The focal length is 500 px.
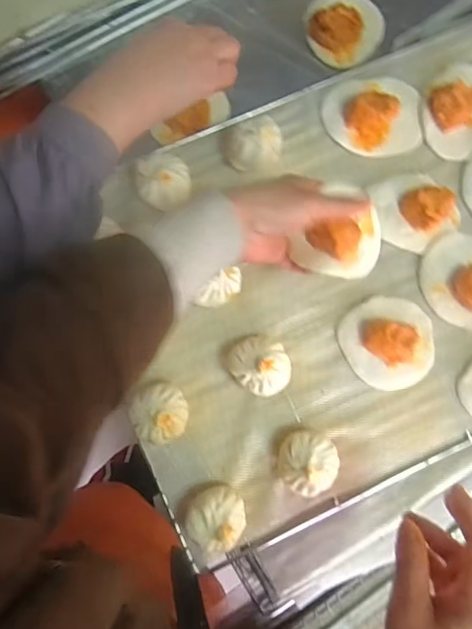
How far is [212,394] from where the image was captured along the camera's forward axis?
484 mm

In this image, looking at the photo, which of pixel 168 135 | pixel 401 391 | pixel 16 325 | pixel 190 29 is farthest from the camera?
pixel 168 135

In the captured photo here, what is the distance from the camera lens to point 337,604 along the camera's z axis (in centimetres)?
50.0

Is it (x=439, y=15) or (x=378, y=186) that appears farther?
(x=439, y=15)

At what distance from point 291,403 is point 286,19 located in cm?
43.7

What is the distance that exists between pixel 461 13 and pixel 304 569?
631mm

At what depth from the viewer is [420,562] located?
32.8cm

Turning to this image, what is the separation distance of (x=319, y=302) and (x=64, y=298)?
275 millimetres

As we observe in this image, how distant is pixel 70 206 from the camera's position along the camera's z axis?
357 mm

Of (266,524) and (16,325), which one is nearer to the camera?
(16,325)

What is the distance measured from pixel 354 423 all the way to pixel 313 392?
0.168ft

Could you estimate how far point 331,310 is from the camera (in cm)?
48.8

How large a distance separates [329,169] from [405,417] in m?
0.26

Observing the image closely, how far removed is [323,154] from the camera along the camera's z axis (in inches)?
20.06

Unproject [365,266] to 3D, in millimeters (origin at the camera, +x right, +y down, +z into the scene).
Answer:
(117, -43, 451)

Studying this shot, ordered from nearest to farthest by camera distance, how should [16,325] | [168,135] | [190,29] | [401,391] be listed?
[16,325] < [190,29] < [401,391] < [168,135]

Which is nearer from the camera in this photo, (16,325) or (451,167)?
(16,325)

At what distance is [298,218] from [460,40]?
1.057ft

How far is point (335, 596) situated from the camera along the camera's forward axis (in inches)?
19.71

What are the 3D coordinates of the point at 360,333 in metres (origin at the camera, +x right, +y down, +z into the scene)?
(0.121, 0.018, 0.486)

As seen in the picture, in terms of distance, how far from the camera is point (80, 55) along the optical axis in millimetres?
550

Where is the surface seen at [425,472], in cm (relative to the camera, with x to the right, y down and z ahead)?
(18.8, 15.6, 49.6)

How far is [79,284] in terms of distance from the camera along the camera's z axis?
11.46 inches
